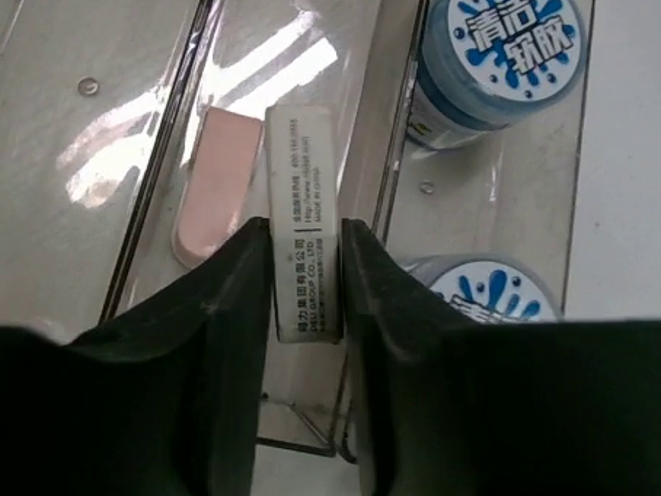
> quick depth q: does the white eraser @ (300, 173) need to go farther from the cam or closer to the cam to get to the pink eraser @ (217, 181)?
Farther.
> Would a 3.9 centimeters gap between the fingers be too small for the white eraser @ (300, 173)?
No.
